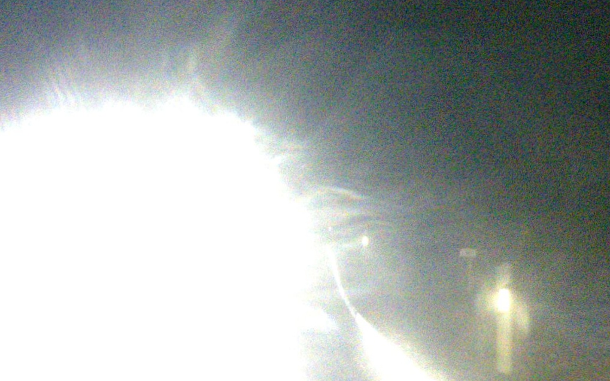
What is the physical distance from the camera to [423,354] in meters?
20.3

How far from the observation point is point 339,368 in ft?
65.8

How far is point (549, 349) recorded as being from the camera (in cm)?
2054

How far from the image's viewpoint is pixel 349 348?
75.4 ft

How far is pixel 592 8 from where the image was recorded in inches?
1600

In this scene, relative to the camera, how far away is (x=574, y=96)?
4193 cm

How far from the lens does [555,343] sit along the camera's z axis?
21451mm

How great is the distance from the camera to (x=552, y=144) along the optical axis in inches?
1835

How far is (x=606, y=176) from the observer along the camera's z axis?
37.5 meters
